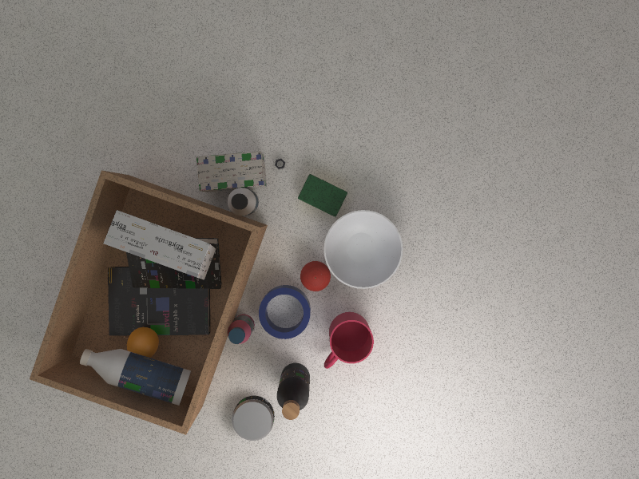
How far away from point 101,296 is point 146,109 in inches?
15.43

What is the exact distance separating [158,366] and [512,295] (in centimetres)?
71.9

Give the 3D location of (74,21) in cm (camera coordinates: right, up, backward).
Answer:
(-49.2, 43.9, -134.2)

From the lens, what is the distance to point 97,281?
136.4 centimetres

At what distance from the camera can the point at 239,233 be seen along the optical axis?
1.359 metres

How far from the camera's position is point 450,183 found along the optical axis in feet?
4.454

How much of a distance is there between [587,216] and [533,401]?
397mm

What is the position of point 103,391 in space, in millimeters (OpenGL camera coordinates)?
(-401, -283, -1240)

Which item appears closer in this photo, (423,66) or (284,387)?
(284,387)

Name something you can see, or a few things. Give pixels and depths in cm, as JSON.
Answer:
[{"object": "box", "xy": [160, 244], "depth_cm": 116.5}]

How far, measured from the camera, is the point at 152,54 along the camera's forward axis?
1.345 metres

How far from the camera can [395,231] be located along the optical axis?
4.277 ft

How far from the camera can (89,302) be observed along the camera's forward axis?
136.4 centimetres

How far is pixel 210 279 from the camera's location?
4.328ft

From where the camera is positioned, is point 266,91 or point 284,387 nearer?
point 284,387

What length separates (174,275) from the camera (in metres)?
1.310

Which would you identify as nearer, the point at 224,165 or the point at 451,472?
the point at 224,165

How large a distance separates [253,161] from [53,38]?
0.487m
